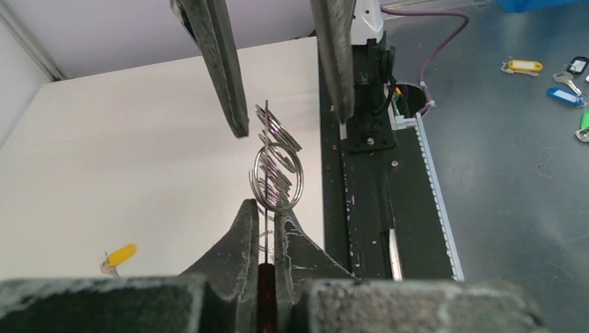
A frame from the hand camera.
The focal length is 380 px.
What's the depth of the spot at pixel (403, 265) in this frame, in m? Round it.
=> I'd say 0.47 m.
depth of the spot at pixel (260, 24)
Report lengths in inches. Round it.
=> Roughly 34 in.
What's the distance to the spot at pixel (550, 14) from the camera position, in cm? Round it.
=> About 71 cm from the camera.
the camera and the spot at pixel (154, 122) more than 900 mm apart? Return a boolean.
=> false
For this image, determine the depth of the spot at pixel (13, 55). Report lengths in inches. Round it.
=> Looks like 33 in.
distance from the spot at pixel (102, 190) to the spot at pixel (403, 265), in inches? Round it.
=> About 20 in apart.
